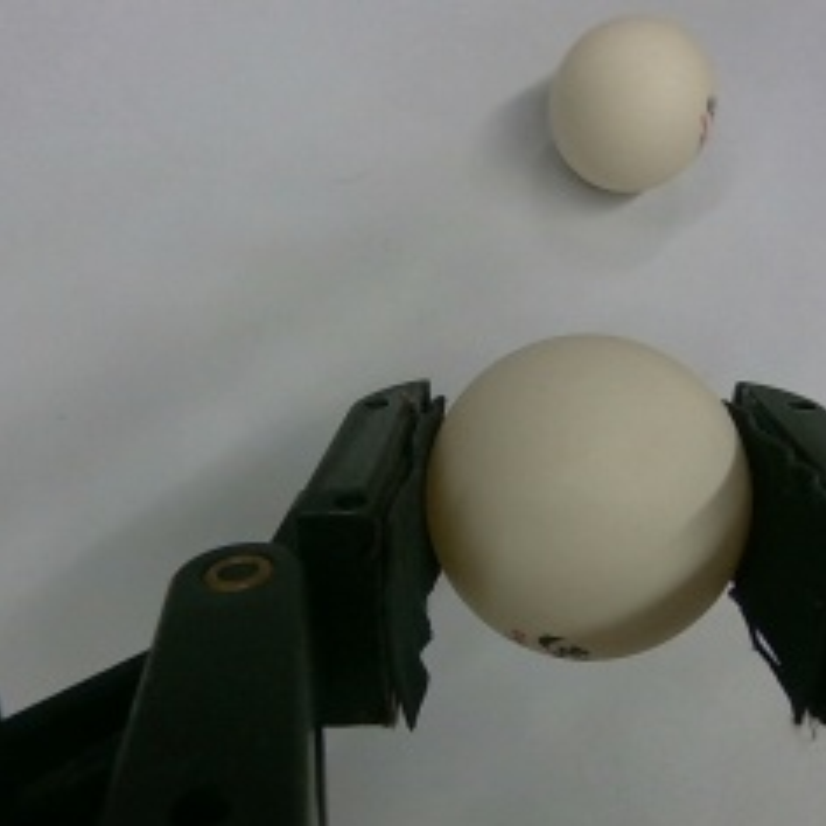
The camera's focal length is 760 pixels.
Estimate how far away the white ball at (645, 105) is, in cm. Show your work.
True size: about 3.8 cm
Edge pixels: (551, 105), (712, 105)
Apparent size = 712 - 551 = 161 px
Distance from the camera = focal length * true size / apparent size = 760 * 3.8 / 161 = 17.9 cm
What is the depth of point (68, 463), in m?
0.171
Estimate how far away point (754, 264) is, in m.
0.202
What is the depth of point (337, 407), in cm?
18.0
